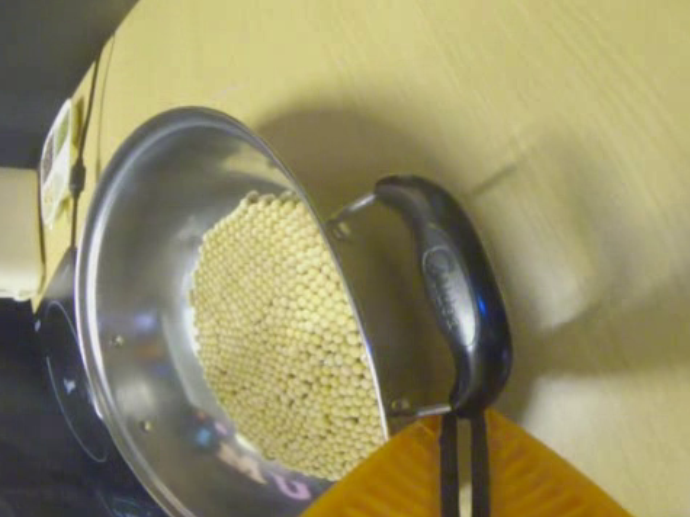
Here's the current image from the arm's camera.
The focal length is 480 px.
What is the distance between the camera and the surface at (270,310)? Reply in plain English.
Answer: 27.3 cm.
What is the distance between the camera and the surface at (253,286)? Reply in plain English.
Answer: 28.1 cm.
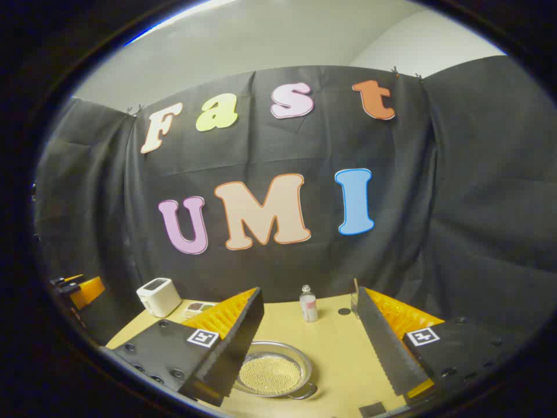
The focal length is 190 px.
What is the distance between the camera and the surface at (156,221)? Reply in plain English.
Answer: 84.9 cm.
What is the distance between the camera and the surface at (378,155)? Reply in plain English.
Answer: 72.7 cm.
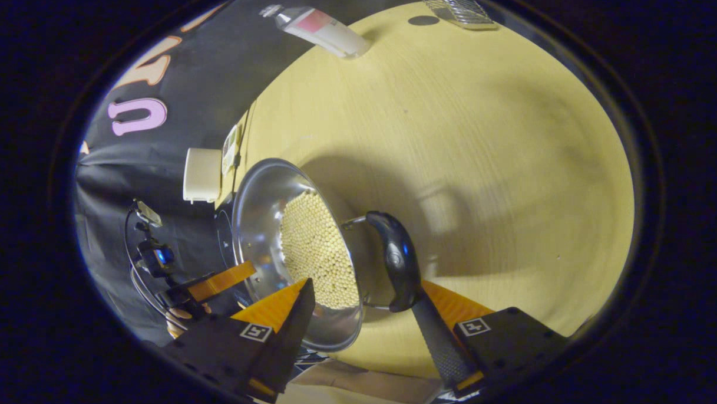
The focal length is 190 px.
What is the distance between the camera and the surface at (413,161)? Reply in plain English.
Answer: 18.1 cm.
What is the distance between the camera and the surface at (366,95)? Reply in plain English.
Answer: 21.3 cm.
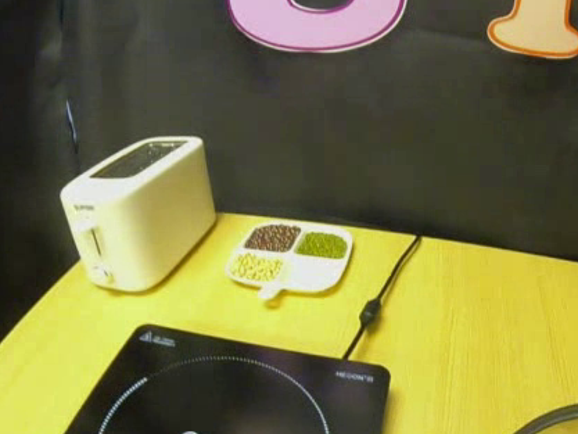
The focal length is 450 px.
What is the distance between the camera and the surface at (323,372)? Reply in plain English.
Answer: 36.3 cm.
What is the distance between the camera and the surface at (29,122)? Reply in plain English.
Answer: 68.7 cm.
